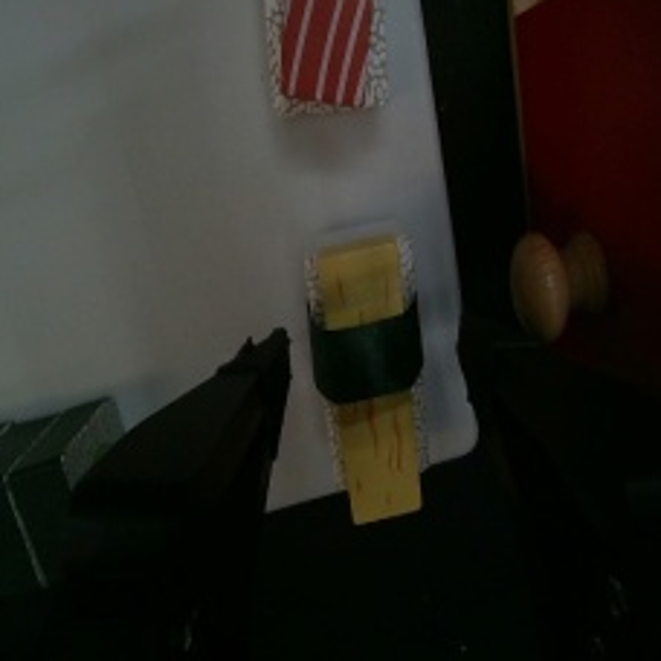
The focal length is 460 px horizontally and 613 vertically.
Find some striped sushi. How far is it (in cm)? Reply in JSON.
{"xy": [334, 7], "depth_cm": 12.5}
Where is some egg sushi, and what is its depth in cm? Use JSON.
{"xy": [369, 375], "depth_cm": 14.7}
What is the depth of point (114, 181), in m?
0.17
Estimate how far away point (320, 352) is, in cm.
15.1
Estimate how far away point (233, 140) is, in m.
0.17
